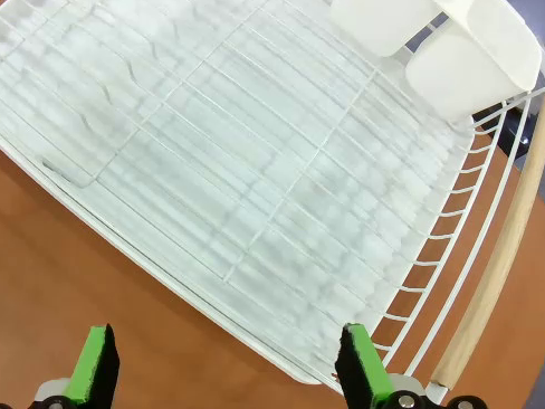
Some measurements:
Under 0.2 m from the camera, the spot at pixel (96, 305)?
No.

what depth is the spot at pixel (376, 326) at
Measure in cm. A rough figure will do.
32 cm.

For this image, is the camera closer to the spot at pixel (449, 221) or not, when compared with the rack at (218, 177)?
No.

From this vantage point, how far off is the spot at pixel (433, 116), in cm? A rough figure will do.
36 cm.

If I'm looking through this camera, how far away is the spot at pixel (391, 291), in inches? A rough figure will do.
13 in.

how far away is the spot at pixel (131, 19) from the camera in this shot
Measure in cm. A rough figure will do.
30 cm.

